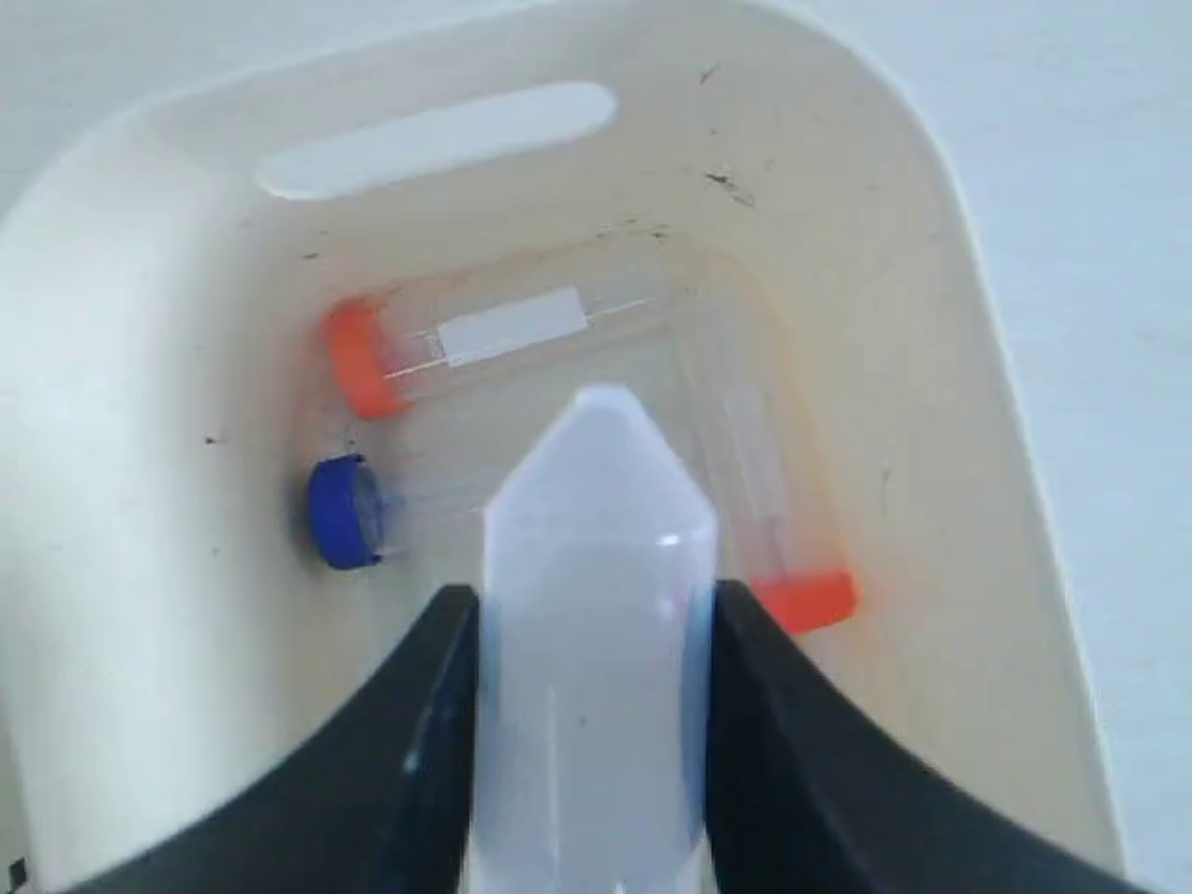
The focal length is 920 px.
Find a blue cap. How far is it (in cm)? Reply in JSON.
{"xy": [345, 507], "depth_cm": 26.6}
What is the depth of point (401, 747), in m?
0.08
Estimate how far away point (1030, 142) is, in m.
0.29
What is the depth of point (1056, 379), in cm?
28.5
